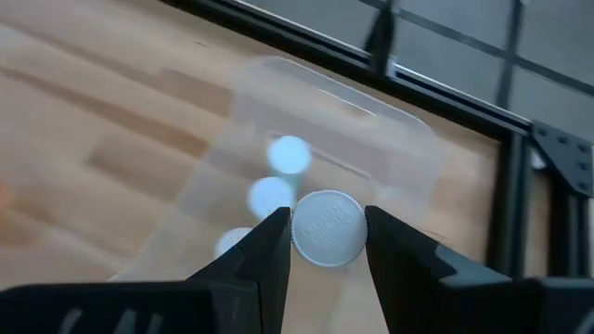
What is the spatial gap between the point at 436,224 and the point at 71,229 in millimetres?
290

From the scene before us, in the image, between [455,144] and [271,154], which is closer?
[271,154]

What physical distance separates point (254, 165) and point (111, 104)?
13.4 cm

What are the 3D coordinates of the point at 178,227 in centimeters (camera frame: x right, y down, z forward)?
(-9.7, 4.7, 22.9)

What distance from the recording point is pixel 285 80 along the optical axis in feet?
0.96

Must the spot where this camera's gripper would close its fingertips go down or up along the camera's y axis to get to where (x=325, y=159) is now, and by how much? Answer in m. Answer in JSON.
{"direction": "up", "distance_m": 0.025}

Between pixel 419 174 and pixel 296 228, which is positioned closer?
pixel 296 228

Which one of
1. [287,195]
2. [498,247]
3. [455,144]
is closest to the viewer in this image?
[287,195]

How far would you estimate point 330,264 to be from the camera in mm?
94

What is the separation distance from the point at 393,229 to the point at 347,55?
0.25 meters

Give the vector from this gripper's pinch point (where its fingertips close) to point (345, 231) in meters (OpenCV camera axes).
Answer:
(0.003, 0.002, -0.012)

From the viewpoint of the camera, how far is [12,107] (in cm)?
24.1

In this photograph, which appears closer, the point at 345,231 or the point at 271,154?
the point at 345,231

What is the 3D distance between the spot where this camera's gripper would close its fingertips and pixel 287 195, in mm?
74

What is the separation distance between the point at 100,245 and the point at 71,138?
3.63 inches

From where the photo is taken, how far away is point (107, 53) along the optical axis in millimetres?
271

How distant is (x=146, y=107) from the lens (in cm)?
25.9

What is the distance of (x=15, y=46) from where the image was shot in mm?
257

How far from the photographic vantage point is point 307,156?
0.630 ft

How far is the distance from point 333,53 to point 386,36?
5.2 cm

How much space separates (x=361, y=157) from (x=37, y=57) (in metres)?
0.30

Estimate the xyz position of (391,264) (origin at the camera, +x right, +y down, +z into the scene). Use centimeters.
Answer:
(2.3, 2.6, 7.9)

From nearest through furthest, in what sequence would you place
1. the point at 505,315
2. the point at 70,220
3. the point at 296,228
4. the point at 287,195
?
the point at 505,315 < the point at 296,228 < the point at 287,195 < the point at 70,220

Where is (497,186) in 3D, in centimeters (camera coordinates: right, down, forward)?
(18.1, 1.8, 28.0)

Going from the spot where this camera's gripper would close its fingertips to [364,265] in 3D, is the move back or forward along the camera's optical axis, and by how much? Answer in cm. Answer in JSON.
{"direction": "forward", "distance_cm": 13.6}

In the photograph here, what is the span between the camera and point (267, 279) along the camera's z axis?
65mm

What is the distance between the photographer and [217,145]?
0.845ft
